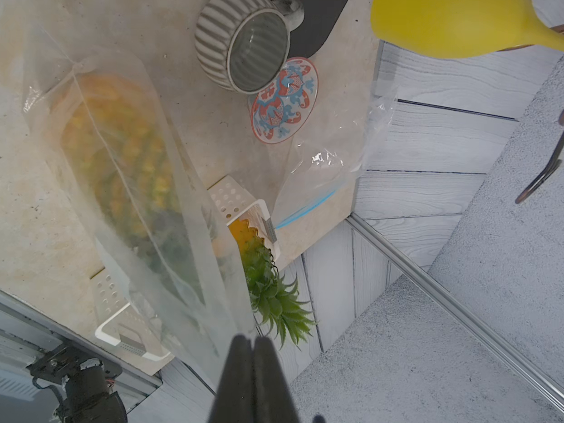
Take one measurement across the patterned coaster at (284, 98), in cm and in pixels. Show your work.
True span ≈ 12.3 cm
Edge pixels: (256, 136), (315, 69)
Span in pixels = √((315 − 256)² + (136 − 69)²) = 89 px
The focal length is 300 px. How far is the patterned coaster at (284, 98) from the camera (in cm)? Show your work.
Depth = focal length × true span / span in pixels = 300 × 12.3 / 89 = 41.5 cm
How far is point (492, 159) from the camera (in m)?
0.55
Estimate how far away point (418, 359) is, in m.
0.75
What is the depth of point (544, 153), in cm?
48.1
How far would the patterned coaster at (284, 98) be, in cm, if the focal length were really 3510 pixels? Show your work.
Depth = focal length × true span / span in pixels = 3510 × 12.3 / 89 = 485.1 cm
